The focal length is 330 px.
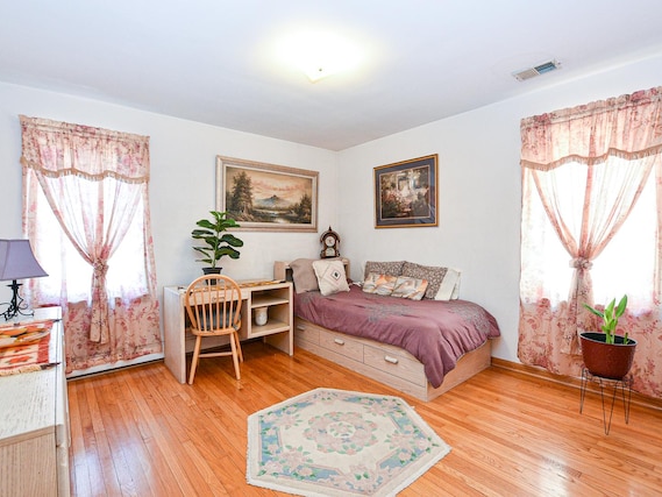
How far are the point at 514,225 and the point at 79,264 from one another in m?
3.89

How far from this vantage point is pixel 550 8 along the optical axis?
1.82 meters

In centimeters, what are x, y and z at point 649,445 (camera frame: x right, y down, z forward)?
(188, 116, 197)

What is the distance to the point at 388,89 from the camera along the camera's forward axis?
277 cm

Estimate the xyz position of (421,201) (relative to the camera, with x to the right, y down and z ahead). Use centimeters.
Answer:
(103, -53, 375)

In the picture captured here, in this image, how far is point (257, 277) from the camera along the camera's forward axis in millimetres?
3981

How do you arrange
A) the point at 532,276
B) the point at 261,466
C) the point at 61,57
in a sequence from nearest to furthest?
the point at 261,466
the point at 61,57
the point at 532,276

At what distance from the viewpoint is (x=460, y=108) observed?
10.7 feet

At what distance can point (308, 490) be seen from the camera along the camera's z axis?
63.1 inches

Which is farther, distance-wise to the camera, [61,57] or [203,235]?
[203,235]

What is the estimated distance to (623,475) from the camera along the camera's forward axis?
1.72m

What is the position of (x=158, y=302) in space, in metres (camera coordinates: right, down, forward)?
(-1.72, 0.53, 3.25)

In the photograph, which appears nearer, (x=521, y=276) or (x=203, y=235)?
(x=521, y=276)

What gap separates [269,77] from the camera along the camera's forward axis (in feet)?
8.29

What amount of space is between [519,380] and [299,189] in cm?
319

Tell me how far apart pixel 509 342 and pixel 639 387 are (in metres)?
0.90

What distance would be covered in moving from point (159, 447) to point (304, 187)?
3.23 m

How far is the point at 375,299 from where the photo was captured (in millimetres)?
3432

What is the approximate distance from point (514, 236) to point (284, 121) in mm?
2555

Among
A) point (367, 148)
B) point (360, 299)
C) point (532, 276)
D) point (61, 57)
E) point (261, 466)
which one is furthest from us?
point (367, 148)

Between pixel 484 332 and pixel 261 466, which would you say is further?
pixel 484 332

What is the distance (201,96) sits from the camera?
2.86 m

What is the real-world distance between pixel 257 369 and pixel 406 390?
4.57ft
